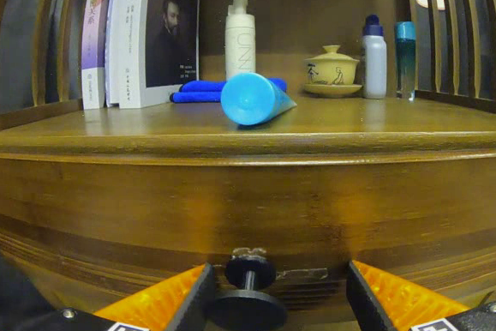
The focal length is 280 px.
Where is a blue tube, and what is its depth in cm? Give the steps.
Position in the image: (253, 98)
Endpoints: (225, 112), (276, 84)
Apparent size = √((276 − 225)² + (112 − 84)²) = 58 px
True size ≈ 3.4 cm
Distance = focal length × true size / apparent size = 280 × 3.4 / 58 = 16.4 cm
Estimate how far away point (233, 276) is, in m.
0.136
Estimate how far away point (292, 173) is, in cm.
13.3
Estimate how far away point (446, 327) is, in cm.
5.8
